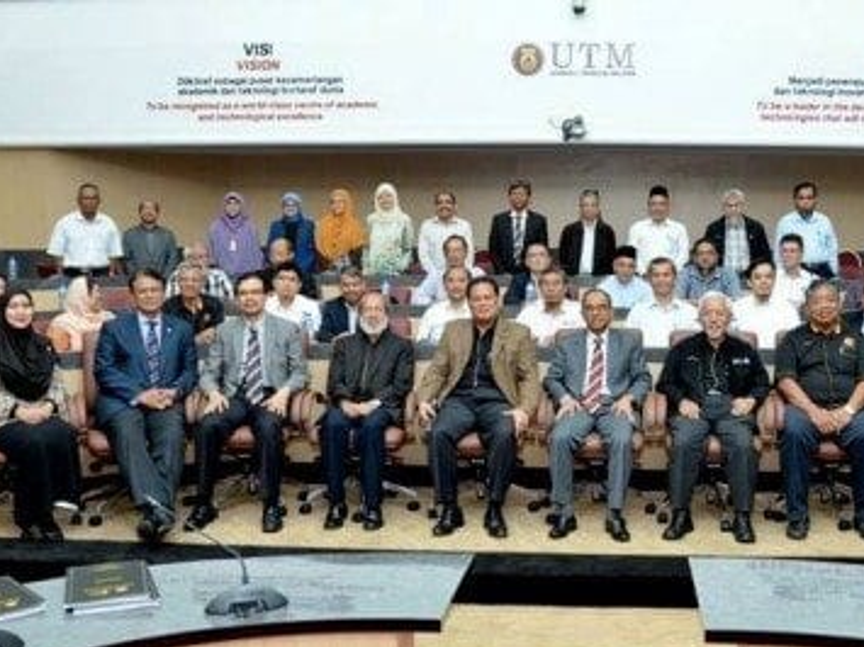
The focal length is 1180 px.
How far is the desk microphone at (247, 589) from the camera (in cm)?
233.0
